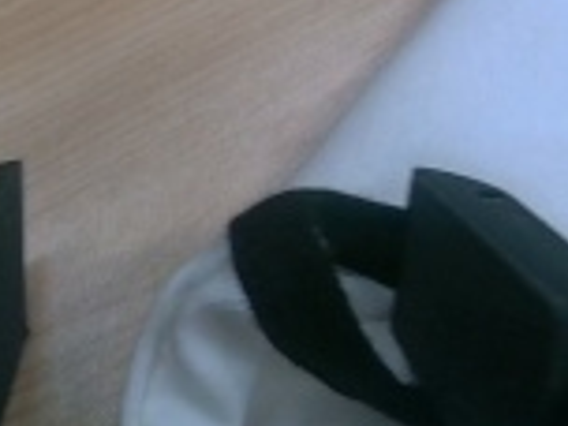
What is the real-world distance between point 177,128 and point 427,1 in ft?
0.167

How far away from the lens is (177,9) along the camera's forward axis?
133 mm

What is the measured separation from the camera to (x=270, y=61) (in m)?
0.131

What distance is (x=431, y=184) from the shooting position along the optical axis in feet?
0.299

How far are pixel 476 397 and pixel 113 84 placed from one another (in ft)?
0.233

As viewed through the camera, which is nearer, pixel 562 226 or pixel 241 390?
pixel 241 390

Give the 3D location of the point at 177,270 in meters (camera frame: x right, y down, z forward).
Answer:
(-0.015, 0.008, 0.112)

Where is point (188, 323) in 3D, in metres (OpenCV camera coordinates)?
(-0.013, 0.014, 0.107)

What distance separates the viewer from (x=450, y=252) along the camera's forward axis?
8.6 centimetres

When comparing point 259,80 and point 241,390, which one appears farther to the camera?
point 259,80

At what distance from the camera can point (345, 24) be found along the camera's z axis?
0.450 ft

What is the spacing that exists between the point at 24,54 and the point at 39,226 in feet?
0.100

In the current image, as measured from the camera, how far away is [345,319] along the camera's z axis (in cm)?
9.5

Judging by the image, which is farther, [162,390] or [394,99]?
[394,99]

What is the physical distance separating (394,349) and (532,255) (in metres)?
0.024

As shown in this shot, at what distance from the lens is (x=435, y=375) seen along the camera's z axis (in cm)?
9.1

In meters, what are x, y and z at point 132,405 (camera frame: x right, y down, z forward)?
(-0.019, 0.024, 0.102)

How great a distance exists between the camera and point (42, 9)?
0.128m

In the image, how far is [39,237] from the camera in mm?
110

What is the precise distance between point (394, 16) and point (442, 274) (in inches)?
2.58

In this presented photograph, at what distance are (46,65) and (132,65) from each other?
0.045 ft
